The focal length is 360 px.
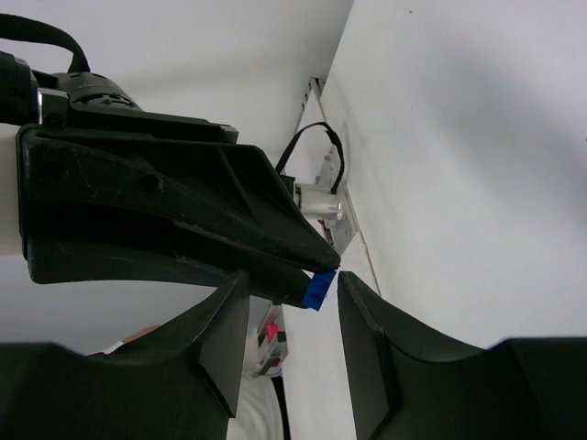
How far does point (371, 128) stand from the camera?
56.6cm

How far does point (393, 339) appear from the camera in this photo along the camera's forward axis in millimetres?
76

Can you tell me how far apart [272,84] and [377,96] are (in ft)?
1.26

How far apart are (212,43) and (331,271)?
0.75 meters

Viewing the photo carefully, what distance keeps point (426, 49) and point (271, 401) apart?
3.205 ft

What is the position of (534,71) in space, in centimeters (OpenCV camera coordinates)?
(19.7, -12.9, 30.0)

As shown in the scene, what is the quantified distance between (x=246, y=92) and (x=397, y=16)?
45.1cm

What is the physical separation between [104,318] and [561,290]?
1505mm

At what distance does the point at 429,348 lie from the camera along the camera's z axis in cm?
6.7

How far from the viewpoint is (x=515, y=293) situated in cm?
31.3

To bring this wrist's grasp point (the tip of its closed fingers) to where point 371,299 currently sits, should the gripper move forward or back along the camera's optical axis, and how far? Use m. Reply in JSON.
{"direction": "back", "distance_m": 0.043}

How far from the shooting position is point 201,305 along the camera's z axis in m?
0.10

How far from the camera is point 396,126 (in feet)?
1.64

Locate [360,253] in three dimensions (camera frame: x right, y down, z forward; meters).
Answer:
(0.098, 0.047, 0.585)

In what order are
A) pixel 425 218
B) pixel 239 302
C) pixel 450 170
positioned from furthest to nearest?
1. pixel 425 218
2. pixel 450 170
3. pixel 239 302

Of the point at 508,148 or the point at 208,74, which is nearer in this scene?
the point at 508,148

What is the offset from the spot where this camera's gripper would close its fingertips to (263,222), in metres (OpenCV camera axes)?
(-0.013, -0.023, 0.004)

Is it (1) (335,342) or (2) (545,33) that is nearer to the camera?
(2) (545,33)

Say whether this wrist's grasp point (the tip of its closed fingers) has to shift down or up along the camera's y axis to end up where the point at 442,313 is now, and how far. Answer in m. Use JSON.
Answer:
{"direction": "down", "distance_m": 0.078}

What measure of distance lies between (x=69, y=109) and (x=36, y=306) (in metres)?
1.43

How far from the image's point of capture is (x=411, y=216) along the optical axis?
0.46 metres

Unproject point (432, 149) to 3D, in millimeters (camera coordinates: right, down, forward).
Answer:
(156, -88, 425)

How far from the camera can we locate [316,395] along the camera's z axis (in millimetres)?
764

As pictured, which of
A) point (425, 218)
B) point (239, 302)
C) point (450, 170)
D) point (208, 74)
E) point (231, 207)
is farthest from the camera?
point (208, 74)

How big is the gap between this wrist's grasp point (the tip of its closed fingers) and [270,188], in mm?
51

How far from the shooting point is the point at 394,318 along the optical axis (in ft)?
0.30

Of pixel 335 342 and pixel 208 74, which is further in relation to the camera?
pixel 208 74
